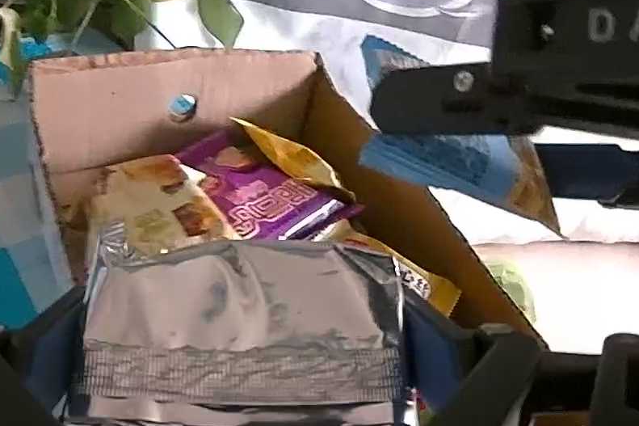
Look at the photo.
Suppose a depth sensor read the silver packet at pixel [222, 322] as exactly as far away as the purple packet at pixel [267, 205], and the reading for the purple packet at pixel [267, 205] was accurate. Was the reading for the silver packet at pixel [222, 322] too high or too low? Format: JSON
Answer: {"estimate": "too high"}
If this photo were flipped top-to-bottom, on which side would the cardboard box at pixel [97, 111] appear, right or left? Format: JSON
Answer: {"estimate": "left"}
